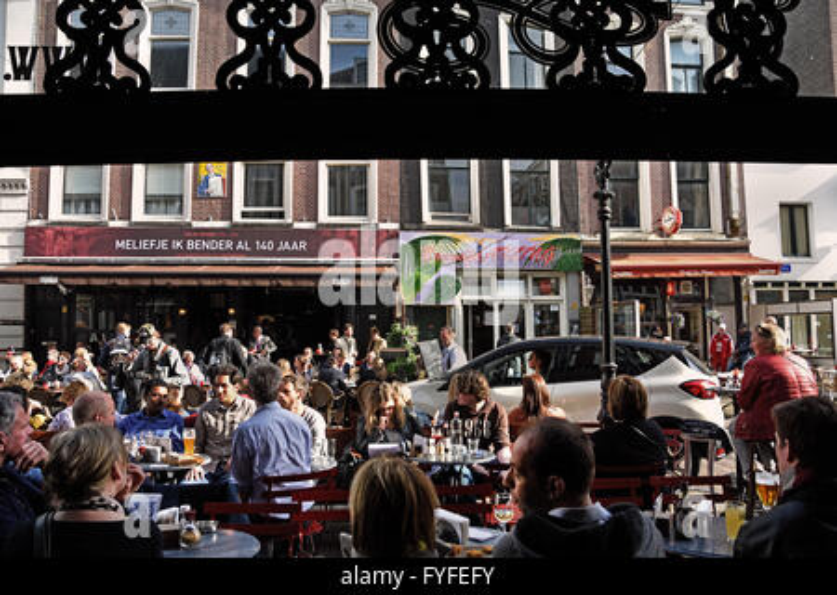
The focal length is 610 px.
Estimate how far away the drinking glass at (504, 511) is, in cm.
333.2
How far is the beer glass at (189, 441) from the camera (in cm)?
544.5
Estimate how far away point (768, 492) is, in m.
3.311
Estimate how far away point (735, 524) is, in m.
3.092
